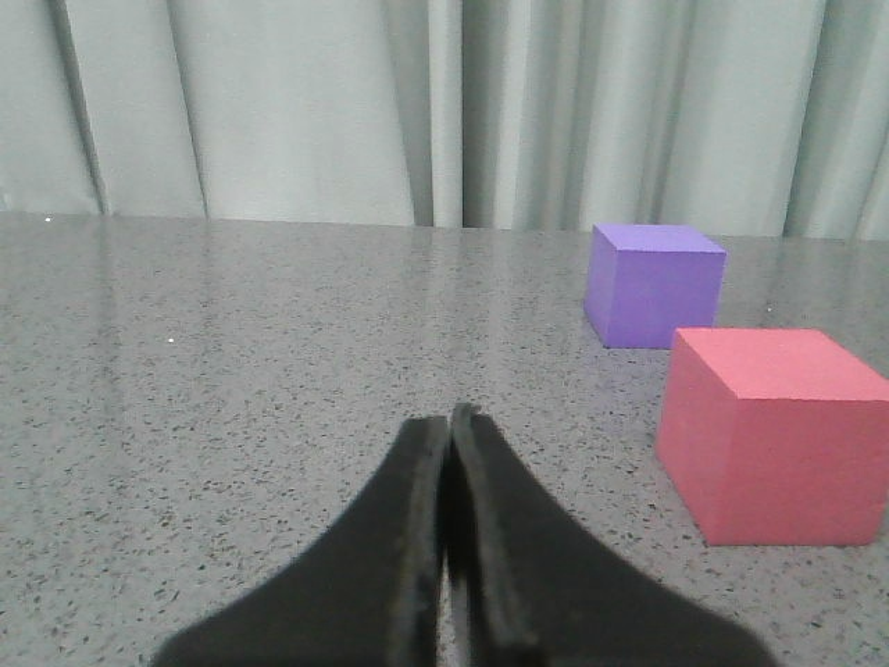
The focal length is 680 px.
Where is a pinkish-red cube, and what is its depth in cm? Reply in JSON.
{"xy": [773, 437], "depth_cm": 22.8}
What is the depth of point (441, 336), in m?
0.409
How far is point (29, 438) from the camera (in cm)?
29.5
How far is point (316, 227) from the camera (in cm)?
63.7
